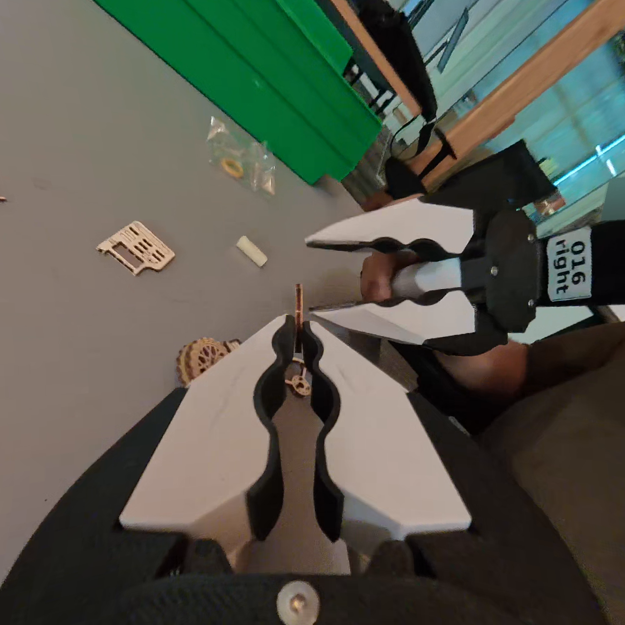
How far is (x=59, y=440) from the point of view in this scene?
0.132 metres

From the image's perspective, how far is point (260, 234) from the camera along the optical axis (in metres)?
0.319

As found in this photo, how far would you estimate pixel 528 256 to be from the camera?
0.235 m

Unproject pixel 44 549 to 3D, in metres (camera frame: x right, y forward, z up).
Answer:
(-0.044, 0.055, -0.039)

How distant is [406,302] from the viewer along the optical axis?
0.189 m

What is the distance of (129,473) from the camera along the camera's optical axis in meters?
0.069

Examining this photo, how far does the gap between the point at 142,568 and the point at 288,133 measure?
0.423 meters

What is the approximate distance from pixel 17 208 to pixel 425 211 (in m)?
0.196

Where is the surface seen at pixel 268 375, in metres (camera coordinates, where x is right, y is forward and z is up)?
(-0.012, 0.099, -0.018)

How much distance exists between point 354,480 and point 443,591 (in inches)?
0.95

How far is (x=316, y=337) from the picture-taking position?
0.395ft

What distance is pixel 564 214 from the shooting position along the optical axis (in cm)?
349.1

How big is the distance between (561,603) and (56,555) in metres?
0.079

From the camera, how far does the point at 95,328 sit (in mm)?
167

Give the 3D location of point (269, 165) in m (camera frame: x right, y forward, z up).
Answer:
(-0.042, 0.363, 0.135)

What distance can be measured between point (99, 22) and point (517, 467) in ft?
1.528

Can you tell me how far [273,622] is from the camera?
43mm
